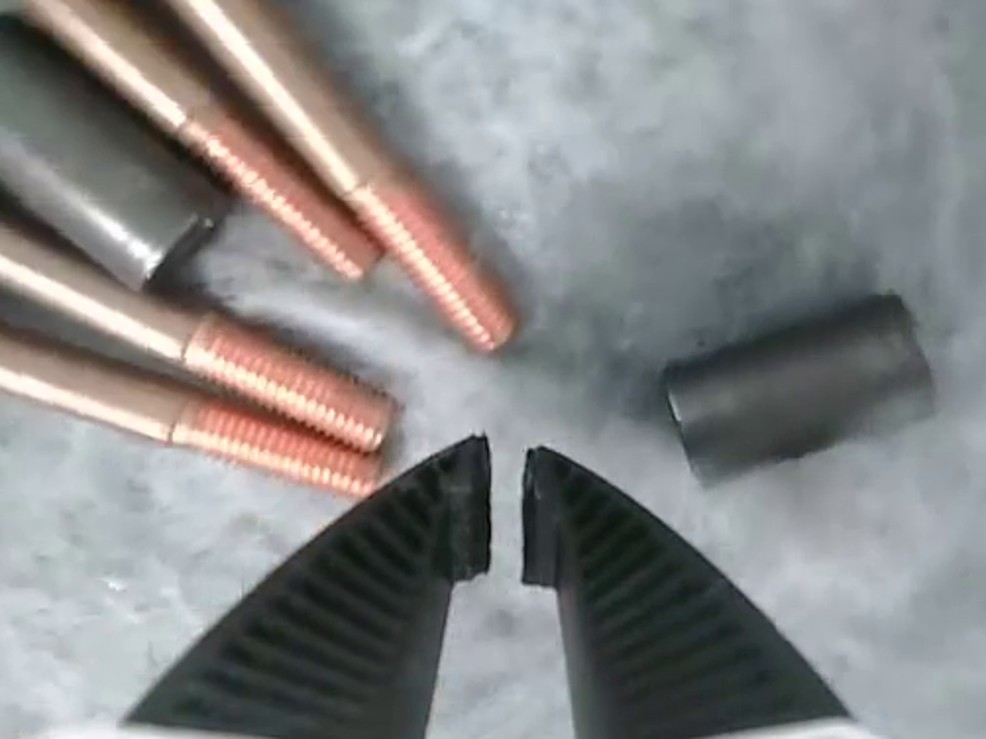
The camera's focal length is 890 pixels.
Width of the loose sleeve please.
~19 mm.
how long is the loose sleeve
~35 mm.
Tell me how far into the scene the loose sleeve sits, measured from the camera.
~126 mm.
